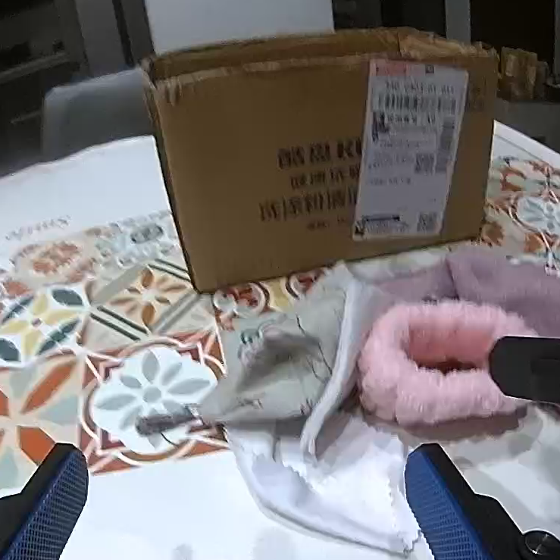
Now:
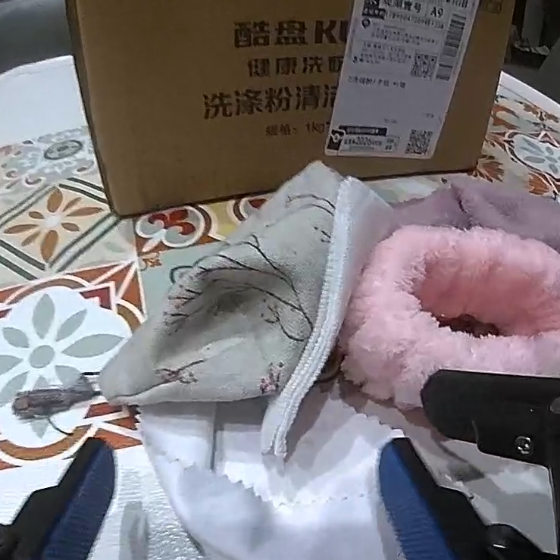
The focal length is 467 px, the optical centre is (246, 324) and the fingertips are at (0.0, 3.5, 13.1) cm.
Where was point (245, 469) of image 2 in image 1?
[293, 462]
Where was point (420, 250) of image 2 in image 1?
[404, 321]
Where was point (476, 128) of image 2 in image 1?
[475, 203]
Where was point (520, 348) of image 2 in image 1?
[474, 379]
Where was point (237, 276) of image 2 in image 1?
[286, 341]
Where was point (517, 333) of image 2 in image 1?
[481, 367]
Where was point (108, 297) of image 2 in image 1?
[197, 353]
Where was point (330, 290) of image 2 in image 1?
[341, 351]
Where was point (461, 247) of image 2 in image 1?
[433, 316]
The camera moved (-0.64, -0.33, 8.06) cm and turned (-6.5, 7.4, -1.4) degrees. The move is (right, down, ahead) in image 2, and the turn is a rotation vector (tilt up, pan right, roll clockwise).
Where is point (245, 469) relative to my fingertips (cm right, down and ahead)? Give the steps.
Same point in image 1: (293, 462)
Lens distortion: small
With the camera's turn undone = (293, 462) rotated by (6.5, -7.4, 1.4) degrees = (229, 406)
Shift in y = 406 - 469 = -63 px
Pixels from centre = 406 - 324 = 82 px
Depth = (focal length * move down - pixels from centre * move ahead) / shift = (467 * (-0.33) - 82 * 8.06) / (-63) = (-154.11 - 660.92) / (-63) = -815.03 / (-63) = 12.9 cm
Right of the camera = (x - centre x) * depth / focal length = (245 - 246) * 12.9 / 467 = 0.0 cm
Down from the camera = (y - centre y) * depth / focal length = (469 - 324) * 12.9 / 467 = 4.0 cm
Offset = (right, down, depth) - fingertips = (0.0, 4.0, 12.9) - (0.0, 3.5, 13.1) = (0.0, 0.5, -0.2) cm
Between the fingers? yes
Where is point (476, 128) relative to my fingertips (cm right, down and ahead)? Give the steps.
Same point in image 1: (475, 203)
Lens distortion: too large to triangulate
Estimated depth ~ 24.1 cm
Right of the camera ~ 14.0 cm
Down from the camera ~ -11.9 cm
Offset = (right, down, depth) - fingertips = (14.0, -11.9, 24.1) - (0.0, 3.5, 13.1) = (14.0, -15.4, 11.0) cm
Between the fingers? no
